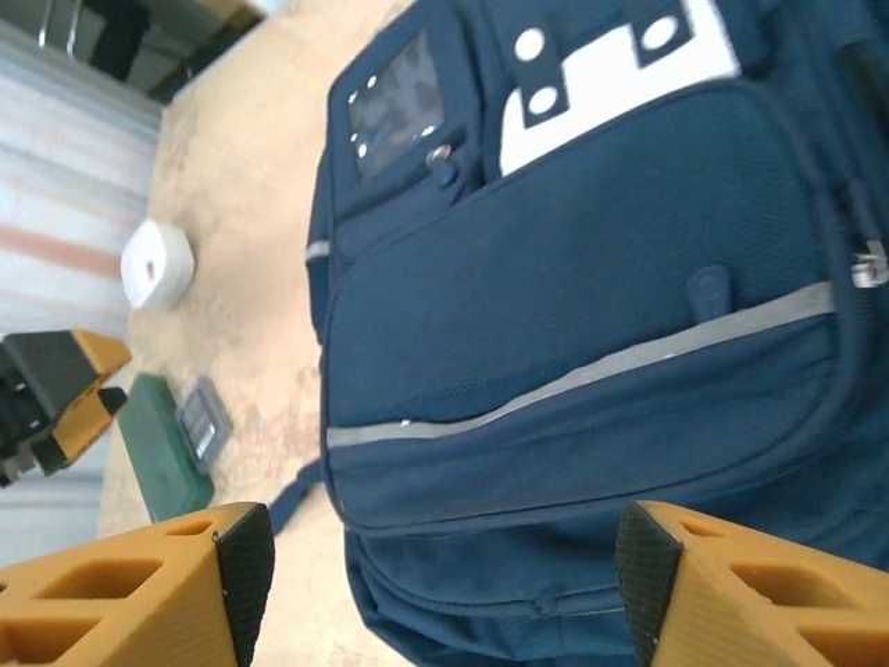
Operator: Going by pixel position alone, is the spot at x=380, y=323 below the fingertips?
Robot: no
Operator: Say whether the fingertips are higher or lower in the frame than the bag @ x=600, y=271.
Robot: lower
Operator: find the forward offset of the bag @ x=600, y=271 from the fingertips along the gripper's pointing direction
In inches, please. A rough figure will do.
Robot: 5 in
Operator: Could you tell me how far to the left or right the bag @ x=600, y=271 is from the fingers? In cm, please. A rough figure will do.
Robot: right by 6 cm
